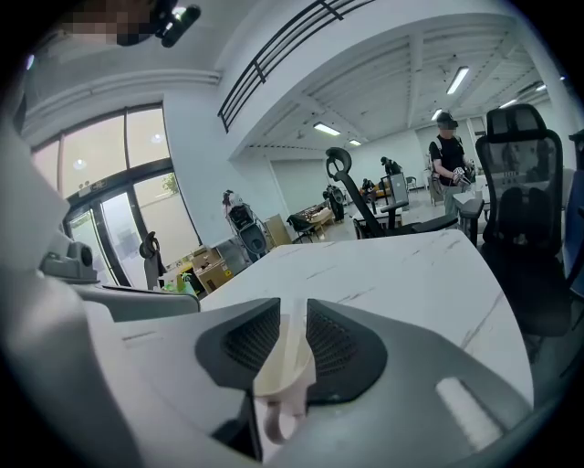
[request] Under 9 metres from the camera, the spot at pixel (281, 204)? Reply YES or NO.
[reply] YES
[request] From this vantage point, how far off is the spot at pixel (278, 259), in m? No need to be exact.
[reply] That's 0.55 metres.
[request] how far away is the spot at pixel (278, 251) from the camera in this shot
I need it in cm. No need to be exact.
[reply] 63 centimetres or so.
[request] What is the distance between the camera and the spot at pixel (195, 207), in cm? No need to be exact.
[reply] 230 centimetres.
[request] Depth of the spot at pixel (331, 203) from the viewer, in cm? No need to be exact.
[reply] Its depth is about 387 centimetres.
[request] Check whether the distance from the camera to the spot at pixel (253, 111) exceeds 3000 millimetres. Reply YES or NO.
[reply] NO
